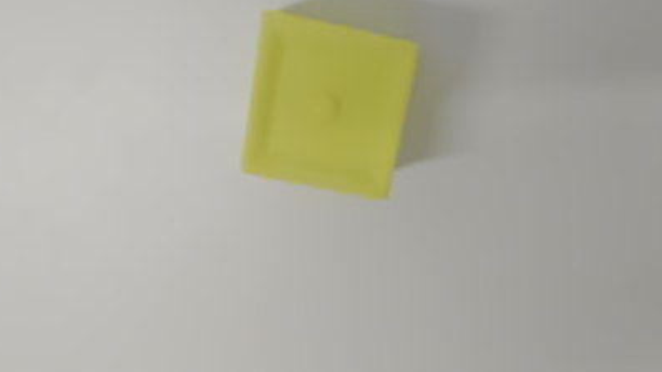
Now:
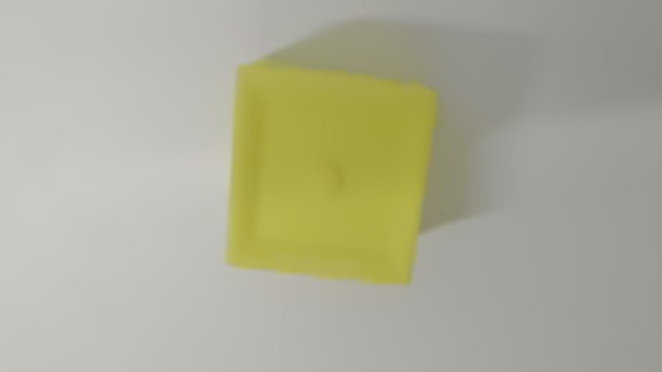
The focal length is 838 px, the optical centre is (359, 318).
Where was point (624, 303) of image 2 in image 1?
[562, 237]
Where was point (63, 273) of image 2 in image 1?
[102, 178]
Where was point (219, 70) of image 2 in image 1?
[244, 17]
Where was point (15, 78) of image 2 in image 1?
[76, 11]
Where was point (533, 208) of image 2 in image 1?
[492, 152]
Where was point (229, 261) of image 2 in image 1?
[245, 168]
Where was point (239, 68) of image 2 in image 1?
[265, 13]
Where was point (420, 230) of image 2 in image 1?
[399, 163]
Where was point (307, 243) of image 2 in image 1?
[308, 158]
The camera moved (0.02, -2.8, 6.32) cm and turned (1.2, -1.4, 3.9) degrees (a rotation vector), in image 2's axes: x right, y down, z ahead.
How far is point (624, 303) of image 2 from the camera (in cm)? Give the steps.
In image 1: (562, 237)
Lens distortion: small
With the camera's turn undone = (562, 237) rotated by (-1.2, 1.4, -3.9) degrees = (578, 240)
Parallax in y = 240 − 303 = -63 px
Pixels from centre = 240 − 318 = -78 px
Depth = (focal length × move down − pixels from centre × move ahead) / parallax = (838 × (-2.8) − (-78) × 6.32) / (-63) = (-2346.4 − (-492.96)) / (-63) = -1853.44 / (-63) = 29.4 cm
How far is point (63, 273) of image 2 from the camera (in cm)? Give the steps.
In image 1: (102, 178)
Lens distortion: small
With the camera's turn undone = (102, 178) rotated by (-1.2, 1.4, -3.9) degrees = (117, 214)
Parallax in y = 214 − 273 = -59 px
Pixels from centre = 214 − 318 = -104 px
Depth = (focal length × move down − pixels from centre × move ahead) / parallax = (838 × (-2.8) − (-104) × 6.32) / (-59) = (-2346.4 − (-657.28)) / (-59) = -1689.12 / (-59) = 28.6 cm
